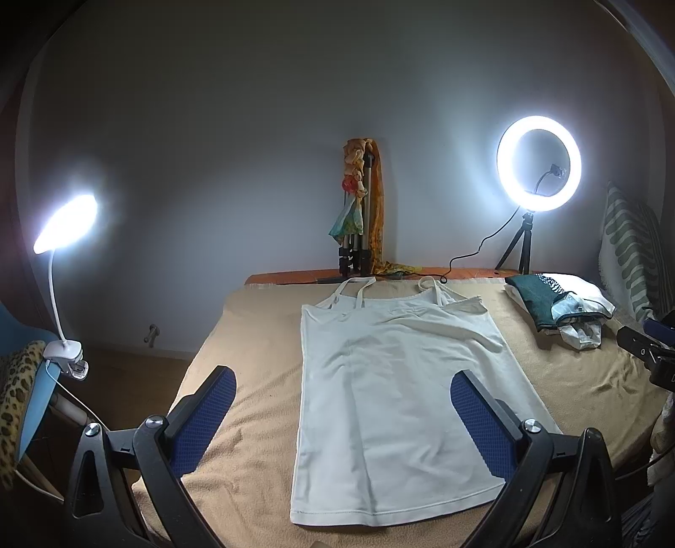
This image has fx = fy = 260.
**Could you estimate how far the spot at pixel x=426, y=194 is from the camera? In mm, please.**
638 millimetres

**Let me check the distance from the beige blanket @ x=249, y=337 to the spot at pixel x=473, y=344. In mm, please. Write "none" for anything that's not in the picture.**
419 millimetres

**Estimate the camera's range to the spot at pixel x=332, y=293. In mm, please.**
607 millimetres

